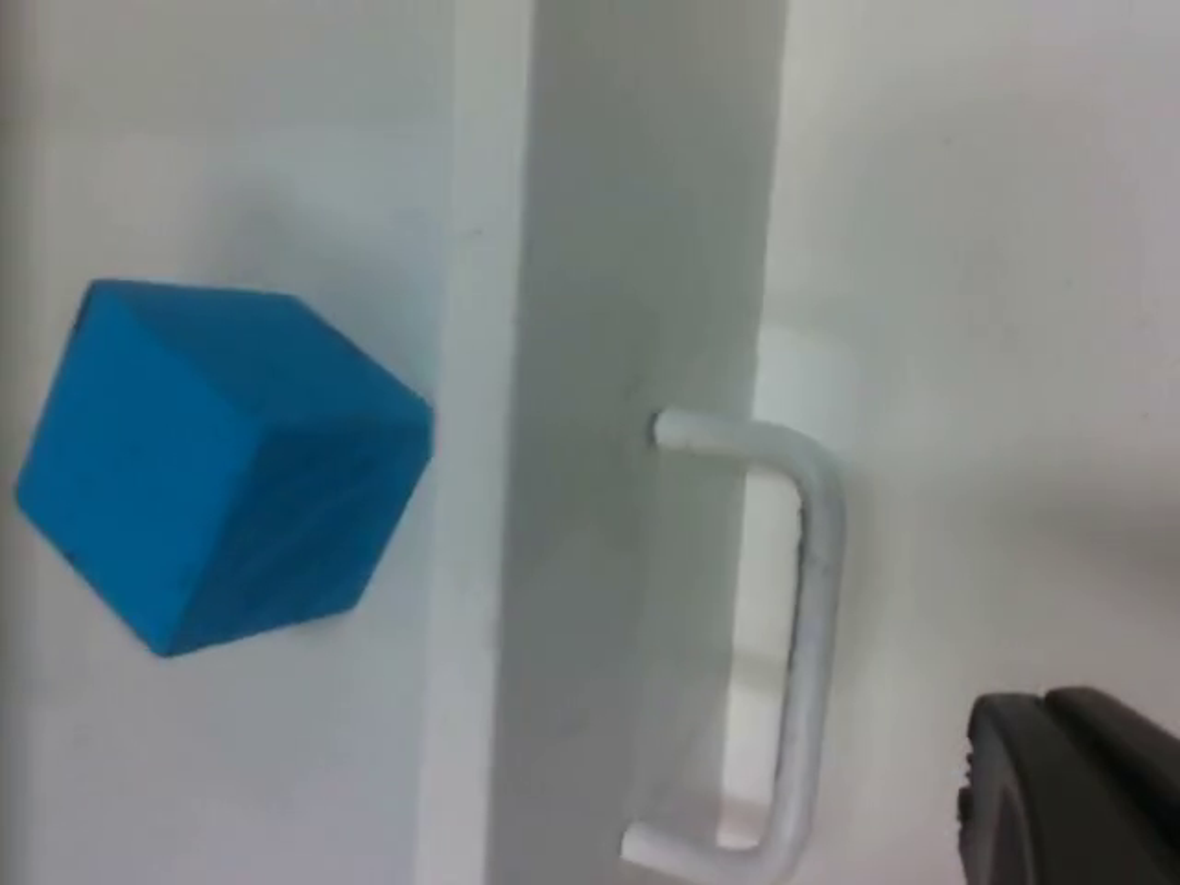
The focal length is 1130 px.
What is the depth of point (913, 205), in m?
0.181
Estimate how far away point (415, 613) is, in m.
0.237
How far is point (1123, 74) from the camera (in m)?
0.161
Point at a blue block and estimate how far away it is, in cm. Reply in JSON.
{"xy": [212, 471], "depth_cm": 18.8}
